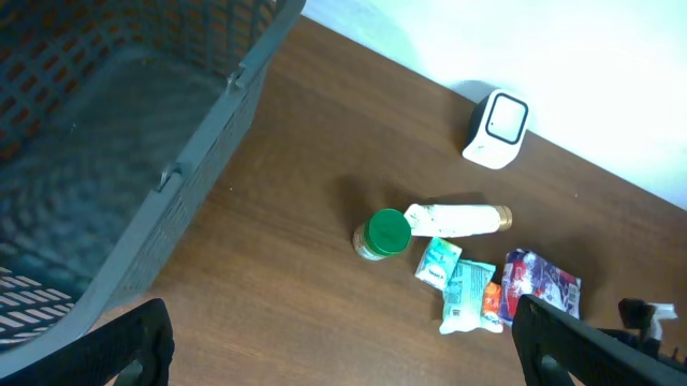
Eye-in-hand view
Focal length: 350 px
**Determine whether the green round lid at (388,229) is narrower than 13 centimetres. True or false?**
true

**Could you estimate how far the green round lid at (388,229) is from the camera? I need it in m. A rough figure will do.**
~0.50 metres

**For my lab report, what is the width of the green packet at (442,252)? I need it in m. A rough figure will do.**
~0.05 metres

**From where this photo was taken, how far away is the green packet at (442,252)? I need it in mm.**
~578 millimetres

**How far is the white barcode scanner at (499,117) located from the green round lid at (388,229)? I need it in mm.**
~328 millimetres

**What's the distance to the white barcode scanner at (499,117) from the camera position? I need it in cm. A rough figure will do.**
~64 centimetres

